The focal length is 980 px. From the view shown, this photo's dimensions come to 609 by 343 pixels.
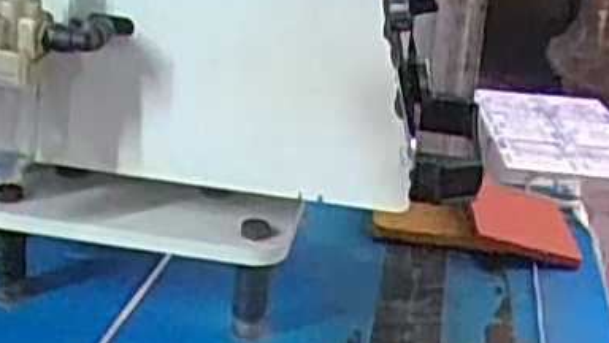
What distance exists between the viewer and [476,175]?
0.544m

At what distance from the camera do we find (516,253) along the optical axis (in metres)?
0.691

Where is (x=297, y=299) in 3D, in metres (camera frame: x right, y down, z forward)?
(-0.005, 0.081, 0.625)

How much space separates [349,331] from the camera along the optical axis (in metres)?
0.599

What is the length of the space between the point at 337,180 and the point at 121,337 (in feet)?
0.493

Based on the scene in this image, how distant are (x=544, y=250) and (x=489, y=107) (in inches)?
61.29

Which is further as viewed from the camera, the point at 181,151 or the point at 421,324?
the point at 421,324

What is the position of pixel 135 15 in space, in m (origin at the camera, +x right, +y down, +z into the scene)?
(-0.089, -0.082, 0.510)

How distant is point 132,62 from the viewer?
0.519 metres

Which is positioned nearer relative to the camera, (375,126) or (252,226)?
(375,126)

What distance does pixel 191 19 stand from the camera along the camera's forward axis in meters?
0.486

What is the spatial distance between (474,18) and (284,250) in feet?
4.188

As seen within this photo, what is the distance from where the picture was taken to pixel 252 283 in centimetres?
58.2

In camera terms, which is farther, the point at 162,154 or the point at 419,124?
the point at 419,124

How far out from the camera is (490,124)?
2125mm

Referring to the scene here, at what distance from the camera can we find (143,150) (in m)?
0.542

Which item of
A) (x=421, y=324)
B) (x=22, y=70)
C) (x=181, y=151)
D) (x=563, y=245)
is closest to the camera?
(x=22, y=70)

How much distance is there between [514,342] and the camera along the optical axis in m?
0.604

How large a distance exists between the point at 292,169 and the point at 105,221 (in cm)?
11.5

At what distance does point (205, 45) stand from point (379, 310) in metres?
0.222

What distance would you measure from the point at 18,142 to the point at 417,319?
0.266 m

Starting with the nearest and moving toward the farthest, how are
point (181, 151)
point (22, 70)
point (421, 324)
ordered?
point (22, 70)
point (181, 151)
point (421, 324)

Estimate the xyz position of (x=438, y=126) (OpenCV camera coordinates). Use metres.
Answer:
(0.090, -0.030, 0.657)
